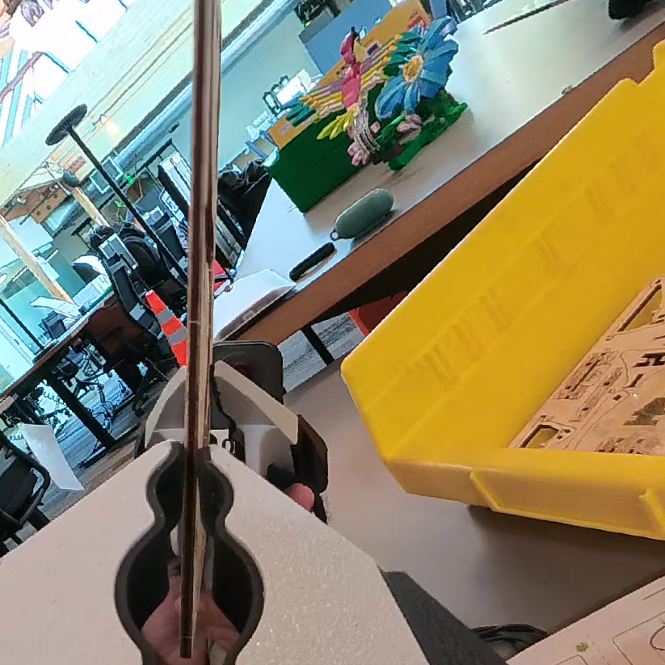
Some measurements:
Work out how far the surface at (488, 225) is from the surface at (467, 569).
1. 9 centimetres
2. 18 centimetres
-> 2
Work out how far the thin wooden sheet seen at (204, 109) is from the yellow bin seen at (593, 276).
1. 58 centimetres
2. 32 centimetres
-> 2
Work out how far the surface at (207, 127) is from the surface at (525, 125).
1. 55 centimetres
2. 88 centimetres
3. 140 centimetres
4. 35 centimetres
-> 1
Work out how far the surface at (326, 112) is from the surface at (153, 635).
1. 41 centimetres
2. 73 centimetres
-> 2
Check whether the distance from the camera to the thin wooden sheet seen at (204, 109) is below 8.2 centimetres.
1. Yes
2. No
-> 2
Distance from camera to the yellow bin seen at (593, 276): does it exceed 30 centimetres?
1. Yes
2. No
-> 1
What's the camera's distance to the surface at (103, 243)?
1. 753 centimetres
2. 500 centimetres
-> 2
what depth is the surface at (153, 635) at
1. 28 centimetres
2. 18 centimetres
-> 1
